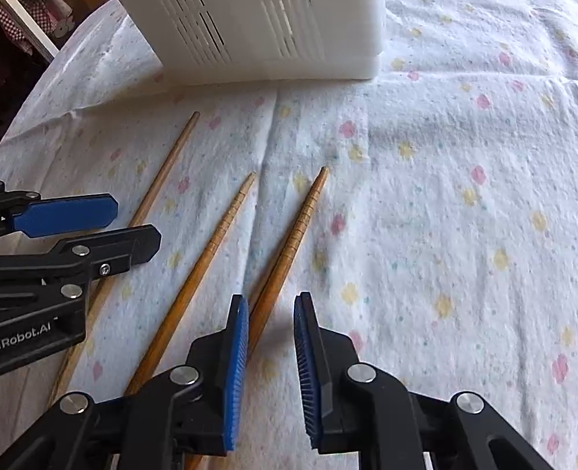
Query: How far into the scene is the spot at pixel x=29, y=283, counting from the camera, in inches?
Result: 3.7 inches
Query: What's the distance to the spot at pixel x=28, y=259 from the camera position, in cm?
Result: 9.6 centimeters
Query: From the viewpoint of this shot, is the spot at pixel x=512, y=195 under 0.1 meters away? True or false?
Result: False
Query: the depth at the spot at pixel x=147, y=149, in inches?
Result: 7.8 inches
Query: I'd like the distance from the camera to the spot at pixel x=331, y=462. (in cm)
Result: 11.1 centimeters
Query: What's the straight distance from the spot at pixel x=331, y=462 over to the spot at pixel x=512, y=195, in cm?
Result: 13.1 centimeters
